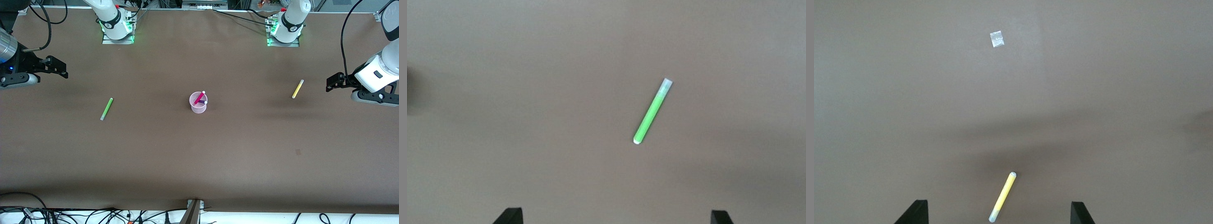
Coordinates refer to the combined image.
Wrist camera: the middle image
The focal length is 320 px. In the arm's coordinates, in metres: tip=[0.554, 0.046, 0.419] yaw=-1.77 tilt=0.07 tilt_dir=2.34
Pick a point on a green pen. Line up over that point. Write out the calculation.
Green pen: pixel (652, 112)
Going straight down, the gripper lands at: (642, 94)
Error right in the image ~ 0.018 m
Error up in the image ~ -0.033 m
Image right, in the arm's axes = (cos(yaw), sin(yaw)) = (cos(-1.77), sin(-1.77)) = (-0.198, -0.980)
Image up, in the arm's axes = (-sin(yaw), cos(yaw)) = (0.980, -0.198)
Move = error right * image right + error up * image up = 0.018 * (-0.198, -0.980) + (-0.033) * (0.980, -0.198) = (-0.036, -0.011) m
New position = tip + move = (0.554, 0.046) + (-0.036, -0.011) = (0.518, 0.035) m
Distance to move = sqrt((-0.036)**2 + (-0.011)**2) = 0.038 m
Lined up before moving (within 0.02 m)? 0.038 >= 0.02, so no
